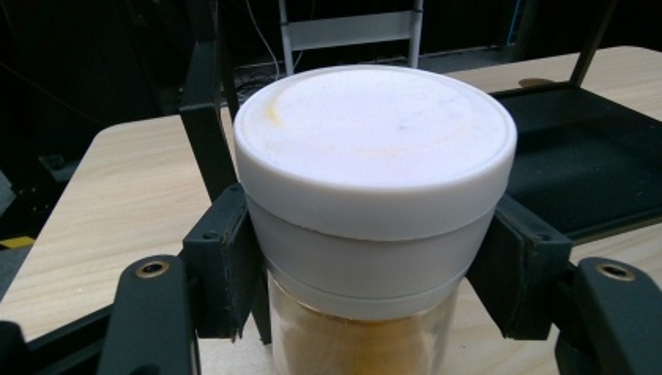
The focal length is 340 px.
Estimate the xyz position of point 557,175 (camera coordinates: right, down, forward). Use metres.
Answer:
(0.185, -0.010, 0.277)

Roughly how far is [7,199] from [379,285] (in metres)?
1.62

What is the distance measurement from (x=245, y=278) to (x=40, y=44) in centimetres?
170.5

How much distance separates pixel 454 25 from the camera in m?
2.36

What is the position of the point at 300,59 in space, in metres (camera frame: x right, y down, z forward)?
(-0.197, -0.821, 2.185)

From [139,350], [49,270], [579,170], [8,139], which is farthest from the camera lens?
[8,139]

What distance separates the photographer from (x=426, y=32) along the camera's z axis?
2329 millimetres

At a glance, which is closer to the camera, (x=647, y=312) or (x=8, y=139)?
(x=647, y=312)

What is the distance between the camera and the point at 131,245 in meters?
0.24

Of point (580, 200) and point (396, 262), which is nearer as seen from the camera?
point (396, 262)

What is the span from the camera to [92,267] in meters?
0.23

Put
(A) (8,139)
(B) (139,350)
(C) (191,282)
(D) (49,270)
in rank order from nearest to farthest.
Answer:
(B) (139,350) < (C) (191,282) < (D) (49,270) < (A) (8,139)

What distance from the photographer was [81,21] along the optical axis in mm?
1289

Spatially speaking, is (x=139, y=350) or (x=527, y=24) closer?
(x=139, y=350)

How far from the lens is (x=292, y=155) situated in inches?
2.45

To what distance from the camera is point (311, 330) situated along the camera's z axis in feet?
0.26

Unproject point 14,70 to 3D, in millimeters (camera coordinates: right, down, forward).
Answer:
(-1204, -447, 1297)

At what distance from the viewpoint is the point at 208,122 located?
0.361 ft

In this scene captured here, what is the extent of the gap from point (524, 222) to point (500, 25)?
113.04 inches

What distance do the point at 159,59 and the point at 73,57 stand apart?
43.6cm

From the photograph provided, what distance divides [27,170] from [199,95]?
146.9cm

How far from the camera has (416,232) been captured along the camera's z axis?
2.36 inches

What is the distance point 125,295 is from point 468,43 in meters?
2.82
